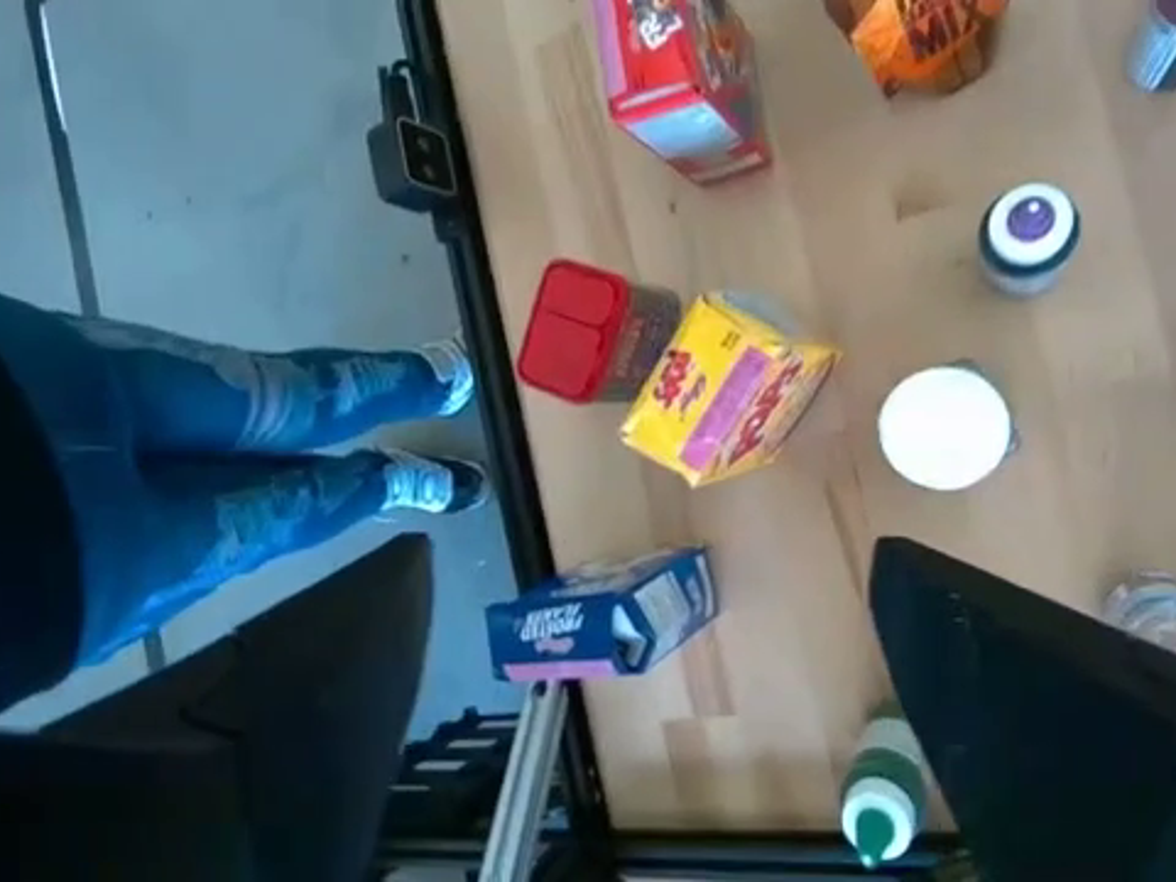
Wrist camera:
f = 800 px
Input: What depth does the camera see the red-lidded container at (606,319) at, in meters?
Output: Roughly 0.381 meters from the viewpoint.
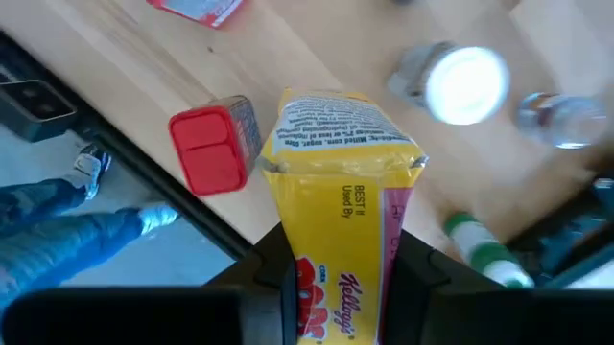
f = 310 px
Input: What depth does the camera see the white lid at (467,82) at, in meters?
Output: Roughly 0.181 meters from the viewpoint.
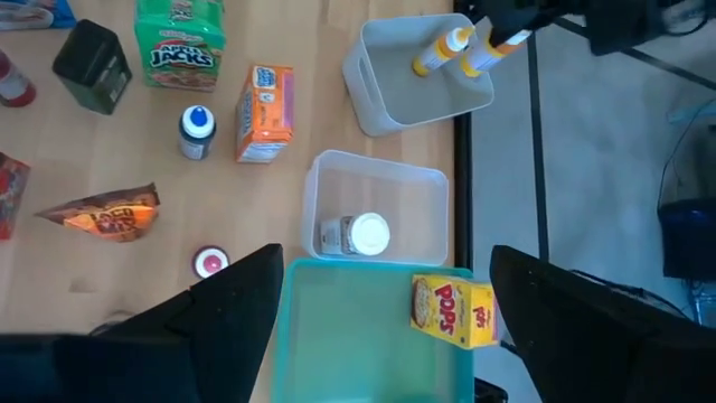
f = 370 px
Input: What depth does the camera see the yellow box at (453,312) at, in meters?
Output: Roughly 0.433 meters from the viewpoint.
